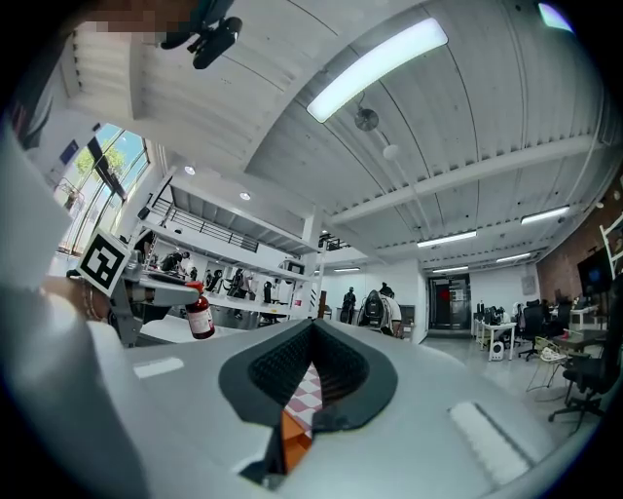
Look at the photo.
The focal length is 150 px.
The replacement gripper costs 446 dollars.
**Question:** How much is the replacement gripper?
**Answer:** 446 dollars

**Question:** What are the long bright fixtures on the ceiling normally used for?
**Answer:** They are used to light up the room.

**Question:** What's the camera's distance to the bottle at column 200, row 317? Report lengths in meters. Round it. Number only.
**Answer:** 0.2

**Question:** How far away does the surface at column 424, row 206 sit from the point where this was shot? Report lengths in meters. Round it. Number only.
**Answer:** 2.1

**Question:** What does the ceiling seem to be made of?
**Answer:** It seems to be made of white-painted corrugated metal panels.

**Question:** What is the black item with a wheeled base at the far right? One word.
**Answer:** Chair

